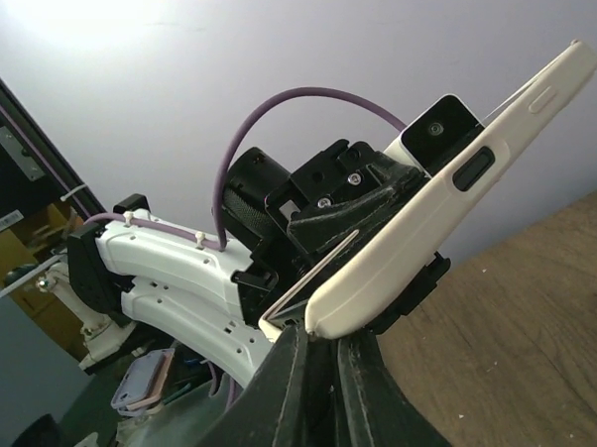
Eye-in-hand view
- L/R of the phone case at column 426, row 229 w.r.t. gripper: right
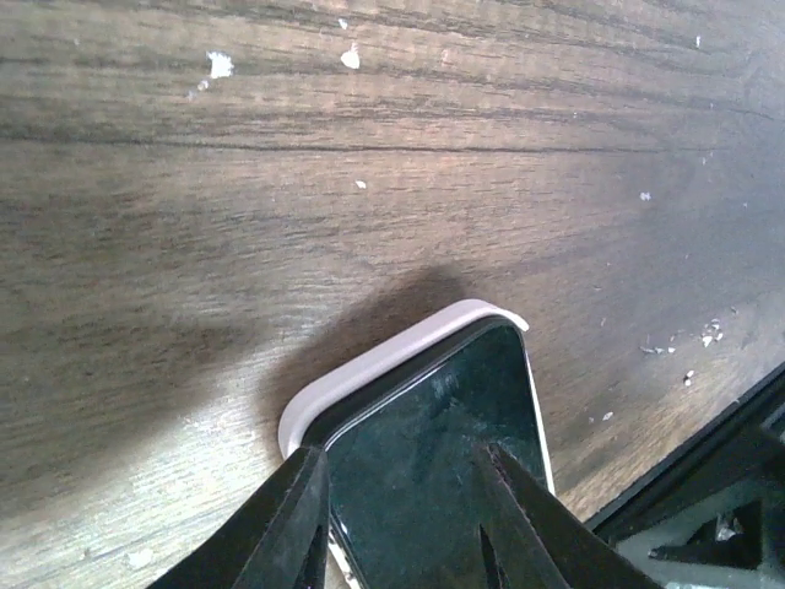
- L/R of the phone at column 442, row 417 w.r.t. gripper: right
